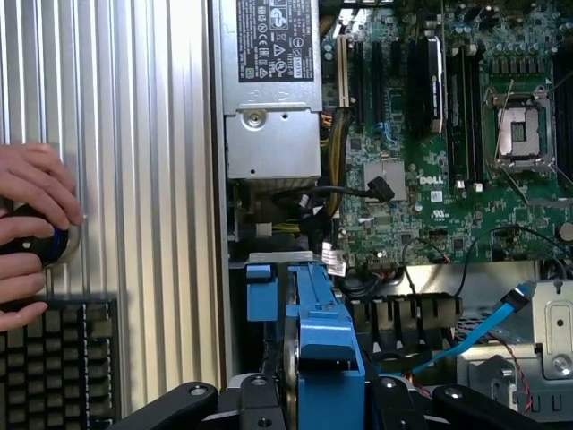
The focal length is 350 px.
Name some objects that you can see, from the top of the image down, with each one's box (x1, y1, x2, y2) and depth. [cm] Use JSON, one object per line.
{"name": "silver power supply", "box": [221, 0, 322, 189], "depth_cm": 23.5}
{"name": "green motherboard", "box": [338, 2, 573, 268], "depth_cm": 38.8}
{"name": "silver CPU socket", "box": [489, 89, 554, 174], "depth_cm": 39.0}
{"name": "black power cable", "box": [272, 185, 375, 202], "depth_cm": 29.6}
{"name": "black keyboard", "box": [0, 301, 121, 430], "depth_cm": 36.0}

